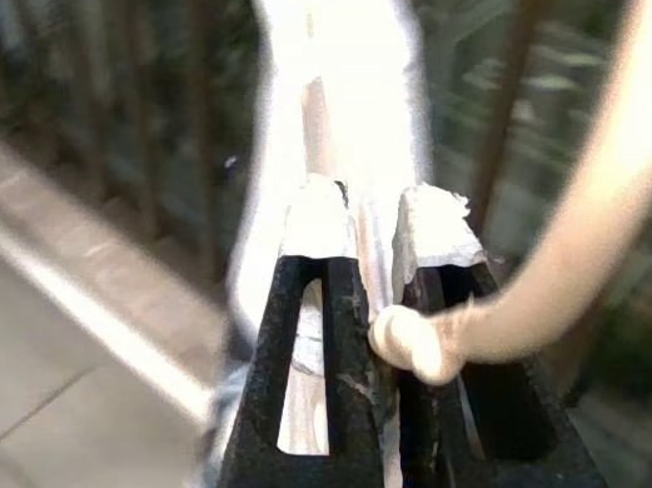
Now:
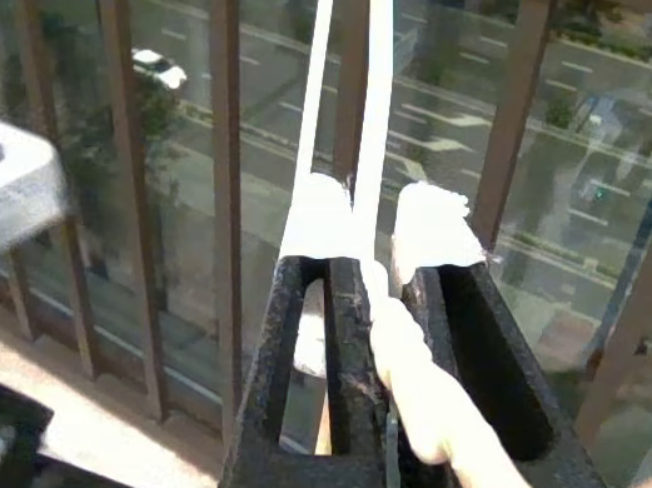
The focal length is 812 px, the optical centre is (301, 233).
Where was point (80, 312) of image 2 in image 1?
[205, 219]
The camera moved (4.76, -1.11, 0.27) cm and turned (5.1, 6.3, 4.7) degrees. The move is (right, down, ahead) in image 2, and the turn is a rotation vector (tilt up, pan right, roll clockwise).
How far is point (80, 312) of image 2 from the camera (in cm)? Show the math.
Match in image 1: (205, 219)
Lens distortion: small
With the camera's turn undone = (205, 219) rotated by (-5.1, -6.3, -4.7) degrees = (115, 304)
Parallax in x = 115 − 80 = 35 px
Pixels from centre = 115 − 301 = -186 px
Depth = (focal length × move right − pixels from centre × move ahead) / parallax = (812 × 4.76 − (-186) × 0.27) / 35 = (3865.12 − (-50.22)) / 35 = 3915.34 / 35 = 111.9 cm
